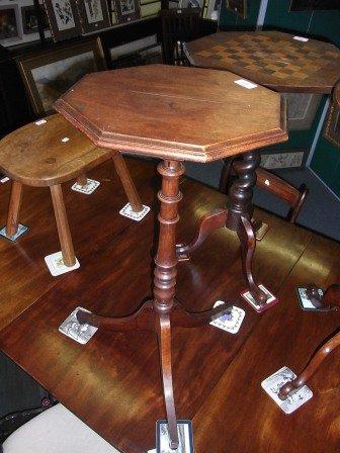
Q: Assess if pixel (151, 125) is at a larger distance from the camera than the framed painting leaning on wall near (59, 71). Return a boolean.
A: false
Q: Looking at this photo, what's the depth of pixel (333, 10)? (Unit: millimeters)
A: 3299 millimeters
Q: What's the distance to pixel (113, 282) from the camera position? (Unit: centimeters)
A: 203.8 centimeters
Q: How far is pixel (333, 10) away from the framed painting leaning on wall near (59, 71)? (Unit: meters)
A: 1.772 meters
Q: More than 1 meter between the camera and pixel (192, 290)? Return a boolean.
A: true
